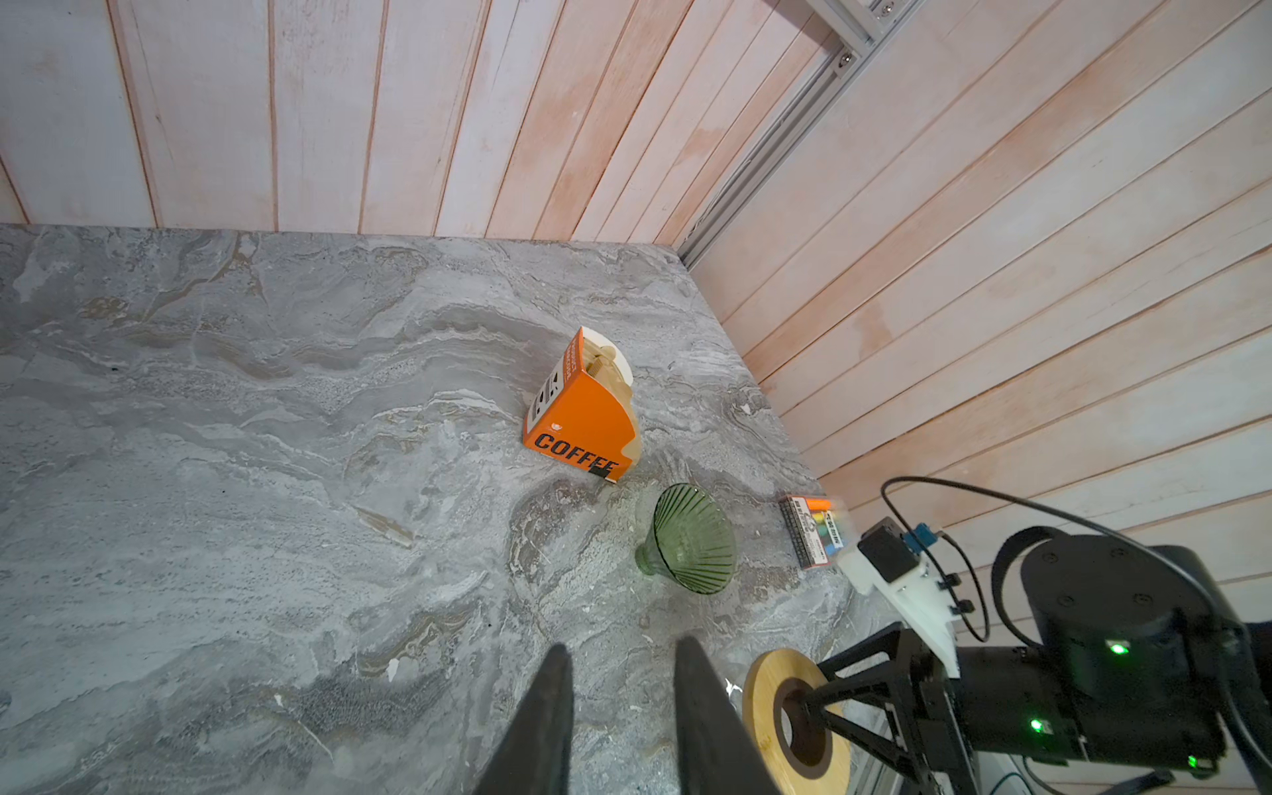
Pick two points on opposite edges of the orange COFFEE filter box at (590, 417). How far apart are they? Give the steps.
True size ≈ 11.7 cm
Opposite edges: (570, 464), (620, 352)
Size in pixels = √((620 - 570)² + (464 - 352)²) = 123 px
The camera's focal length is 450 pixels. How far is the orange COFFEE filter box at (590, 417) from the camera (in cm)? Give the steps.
Depth = focal length × true size / size in pixels = 450 × 11.7 / 123 = 42.8 cm
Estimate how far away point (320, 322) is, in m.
0.393
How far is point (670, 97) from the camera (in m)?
0.540
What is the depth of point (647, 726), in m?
0.383
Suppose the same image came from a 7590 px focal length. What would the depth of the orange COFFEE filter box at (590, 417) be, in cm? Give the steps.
Depth = focal length × true size / size in pixels = 7590 × 11.7 / 123 = 722.0 cm
